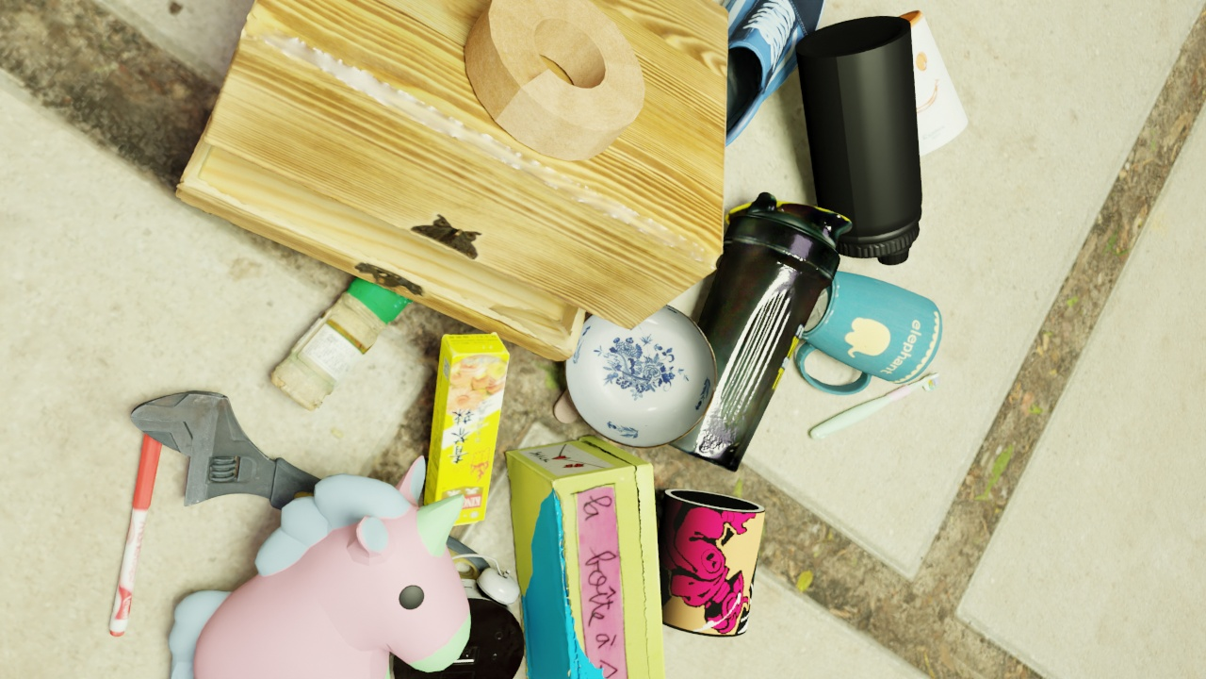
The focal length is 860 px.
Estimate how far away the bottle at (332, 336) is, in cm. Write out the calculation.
Opposite edges: (384, 287), (288, 396)
True size parallel to the image plane ≈ 10.0 cm
Apparent size = √((384 - 288)² + (396 - 287)²) = 145 px
Depth = focal length × true size / apparent size = 860 × 10.0 / 145 = 59.3 cm
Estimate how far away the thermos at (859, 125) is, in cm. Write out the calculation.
Opposite edges: (865, 17), (883, 263)
True size parallel to the image plane ≈ 20.5 cm
Apparent size = √((883 - 865)² + (263 - 17)²) = 247 px
Depth = focal length × true size / apparent size = 860 × 20.5 / 247 = 71.4 cm
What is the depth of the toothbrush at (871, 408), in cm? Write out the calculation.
Opposite edges: (808, 435), (938, 378)
True size parallel to the image plane ≈ 13.2 cm
Apparent size = √((938 - 808)² + (435 - 378)²) = 142 px
Depth = focal length × true size / apparent size = 860 × 13.2 / 142 = 79.9 cm
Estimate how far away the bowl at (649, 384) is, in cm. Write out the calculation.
Opposite edges: (565, 375), (716, 375)
True size parallel to the image plane ≈ 11.6 cm
Apparent size = 716 - 565 = 151 px
Depth = focal length × true size / apparent size = 860 × 11.6 / 151 = 66.1 cm
